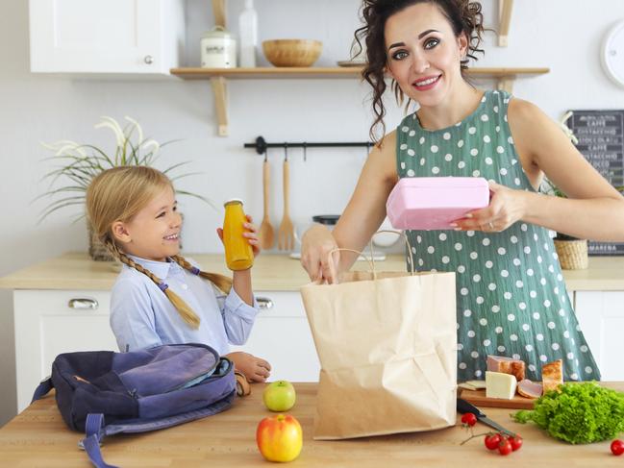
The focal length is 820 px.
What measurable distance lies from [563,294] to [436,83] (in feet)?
1.72

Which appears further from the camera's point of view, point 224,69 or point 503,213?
point 224,69

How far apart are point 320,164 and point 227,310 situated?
1.40 m

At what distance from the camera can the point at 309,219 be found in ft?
10.8

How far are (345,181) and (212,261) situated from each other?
629 mm

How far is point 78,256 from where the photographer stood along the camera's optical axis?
3.22 metres

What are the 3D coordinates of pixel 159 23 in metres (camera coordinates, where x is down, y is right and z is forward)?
(-0.73, -0.53, 2.87)

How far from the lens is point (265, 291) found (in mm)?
2730

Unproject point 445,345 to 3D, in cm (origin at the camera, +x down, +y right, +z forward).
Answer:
(18, 22, 133)

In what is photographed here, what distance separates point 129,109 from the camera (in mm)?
3283

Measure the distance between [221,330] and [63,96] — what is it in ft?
5.69

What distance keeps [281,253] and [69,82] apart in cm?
108

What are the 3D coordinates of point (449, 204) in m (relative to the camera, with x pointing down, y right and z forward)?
(-0.05, 0.22, 1.34)

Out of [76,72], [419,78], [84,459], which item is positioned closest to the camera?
[84,459]

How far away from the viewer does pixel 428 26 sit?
166 centimetres

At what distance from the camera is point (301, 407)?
58.7 inches

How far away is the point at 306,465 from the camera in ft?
4.02

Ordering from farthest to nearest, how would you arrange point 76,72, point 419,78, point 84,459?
point 76,72
point 419,78
point 84,459

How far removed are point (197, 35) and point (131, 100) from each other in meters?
0.37

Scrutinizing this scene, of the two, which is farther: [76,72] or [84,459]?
[76,72]

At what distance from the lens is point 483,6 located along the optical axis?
3.18 m

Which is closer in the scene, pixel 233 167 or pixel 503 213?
pixel 503 213

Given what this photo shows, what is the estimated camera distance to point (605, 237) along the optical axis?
1.58 metres
